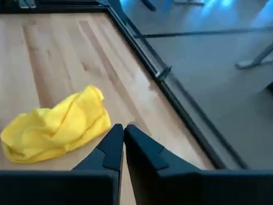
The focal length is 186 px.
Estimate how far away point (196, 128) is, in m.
0.471
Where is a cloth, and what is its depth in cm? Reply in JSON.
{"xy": [57, 130], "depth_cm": 35.1}
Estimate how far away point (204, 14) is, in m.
2.983
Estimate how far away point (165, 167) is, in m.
0.060
